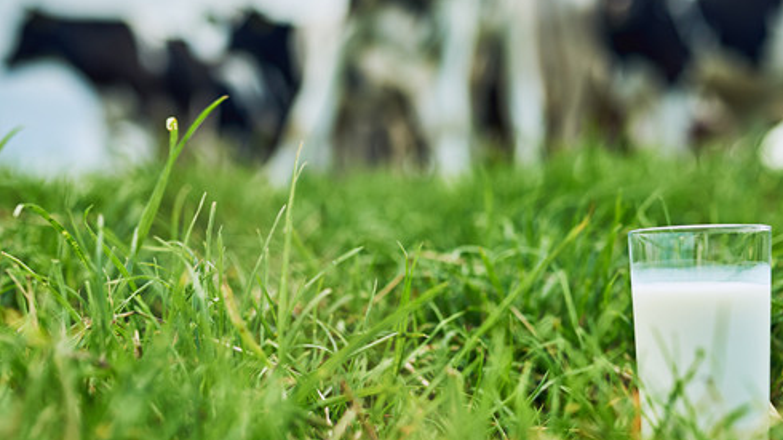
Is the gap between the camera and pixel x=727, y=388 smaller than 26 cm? Nope
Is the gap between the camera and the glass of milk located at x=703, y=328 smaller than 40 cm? Nope
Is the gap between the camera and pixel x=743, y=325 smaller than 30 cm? Nope
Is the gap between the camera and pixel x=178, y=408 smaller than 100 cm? Yep
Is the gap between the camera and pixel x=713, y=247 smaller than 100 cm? Yep
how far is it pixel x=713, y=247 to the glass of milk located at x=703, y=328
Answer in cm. 4.4
